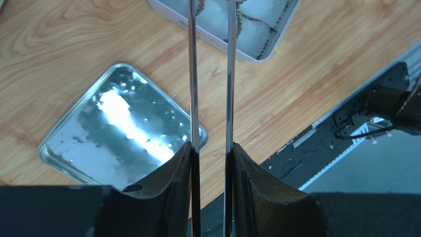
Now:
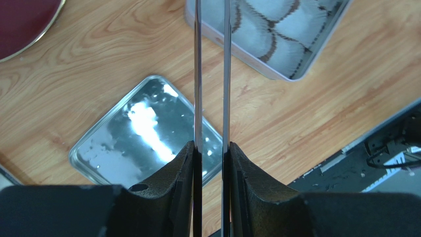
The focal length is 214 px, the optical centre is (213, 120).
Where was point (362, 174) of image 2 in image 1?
[331, 146]
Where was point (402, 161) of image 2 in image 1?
[366, 131]
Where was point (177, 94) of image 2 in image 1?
[146, 82]
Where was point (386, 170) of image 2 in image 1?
[352, 140]
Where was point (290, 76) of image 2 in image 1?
[257, 57]
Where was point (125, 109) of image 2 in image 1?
[93, 100]
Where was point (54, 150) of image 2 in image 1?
[21, 147]
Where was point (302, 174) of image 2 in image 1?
[276, 151]
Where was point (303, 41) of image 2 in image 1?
[268, 21]
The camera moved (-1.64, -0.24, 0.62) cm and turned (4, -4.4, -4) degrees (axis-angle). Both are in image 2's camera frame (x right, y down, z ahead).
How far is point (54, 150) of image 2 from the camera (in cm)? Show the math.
Match in image 1: (21, 147)
Lens distortion: small
With the camera's turn undone = (21, 147) rotated by (-4, 4.4, 4) degrees = (46, 148)
Parallax in x = 46 − 54 = -8 px, too small to triangulate
Depth ≈ 30.4 cm
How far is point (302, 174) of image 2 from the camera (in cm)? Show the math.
Match in image 1: (276, 151)
Lens distortion: small
With the camera's turn undone = (276, 151) rotated by (-4, 4.4, 4) degrees = (292, 173)
Parallax in x = 292 − 302 = -10 px
Pixels from centre = 292 − 213 = 79 px
Depth = (focal length × move right − pixels from centre × move ahead) ÷ parallax = (214 × (-1.64) − 79 × 0.62) ÷ (-10) = (-350.96 − 48.98) ÷ (-10) = -399.94 ÷ (-10) = 40.0 cm
